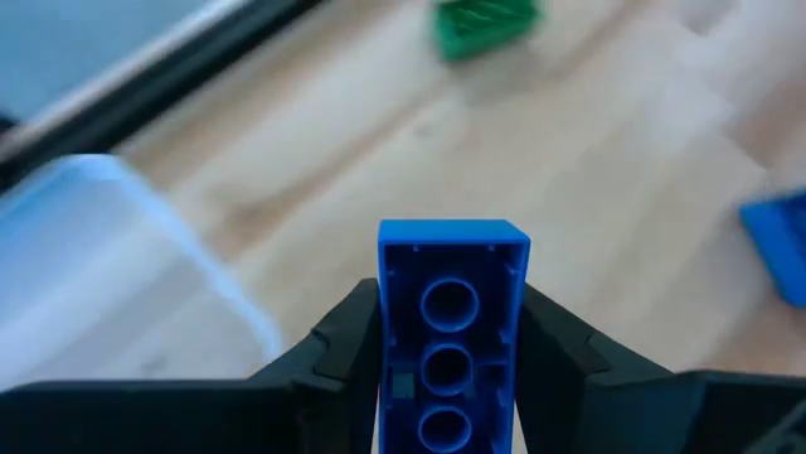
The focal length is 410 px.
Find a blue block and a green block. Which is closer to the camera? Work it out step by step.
Blue block: pixel (451, 262), depth ≈ 9.0 cm
Green block: pixel (480, 24), depth ≈ 24.4 cm
Comparison: 9.0 < 24.4
Closer to the camera: blue block
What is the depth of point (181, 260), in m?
0.220
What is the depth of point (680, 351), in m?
0.233
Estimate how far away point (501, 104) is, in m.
0.257
